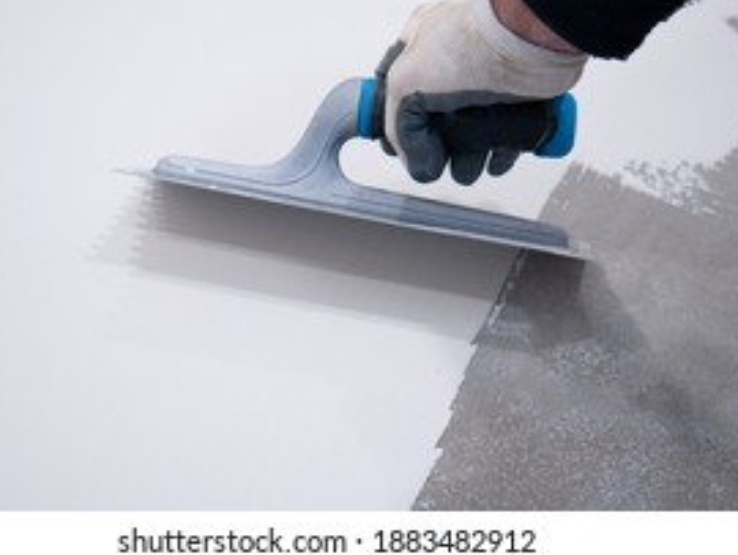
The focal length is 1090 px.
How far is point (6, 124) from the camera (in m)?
0.756
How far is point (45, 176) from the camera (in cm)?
74.0
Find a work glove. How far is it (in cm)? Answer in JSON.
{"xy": [468, 91], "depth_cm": 63.8}
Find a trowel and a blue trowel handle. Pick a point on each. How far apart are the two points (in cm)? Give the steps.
Trowel: pixel (356, 198), depth ≈ 69.8 cm
Blue trowel handle: pixel (487, 118), depth ≈ 65.8 cm
Gap in the image plane ≈ 9.2 cm
Depth gap = 69.8 − 65.8 = 4.0 cm
Distance = √(gap in the image plane² + depth gap²) = √(9.2² + 4.0²) = 10.0 cm
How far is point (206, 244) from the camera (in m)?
0.725
